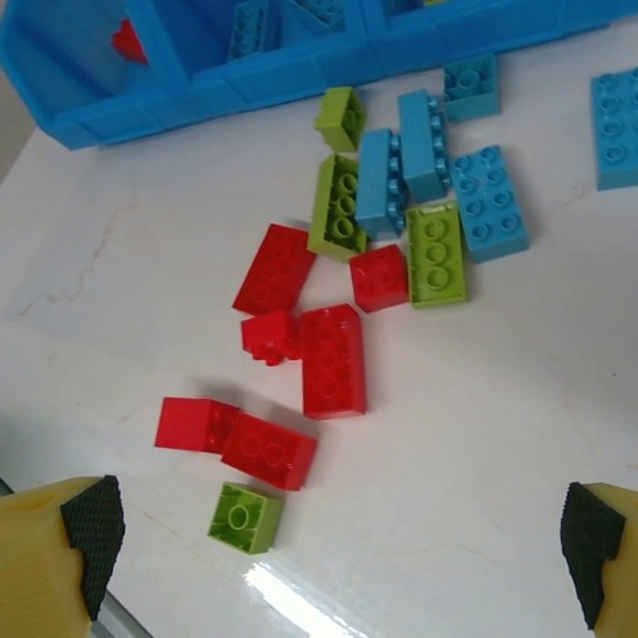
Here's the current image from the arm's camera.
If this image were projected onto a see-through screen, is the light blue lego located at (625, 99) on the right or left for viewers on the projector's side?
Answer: right
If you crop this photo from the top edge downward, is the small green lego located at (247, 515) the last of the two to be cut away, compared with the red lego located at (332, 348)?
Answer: yes
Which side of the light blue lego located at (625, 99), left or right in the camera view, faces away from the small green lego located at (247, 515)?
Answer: right
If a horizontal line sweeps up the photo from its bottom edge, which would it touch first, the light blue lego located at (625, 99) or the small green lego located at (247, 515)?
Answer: the small green lego
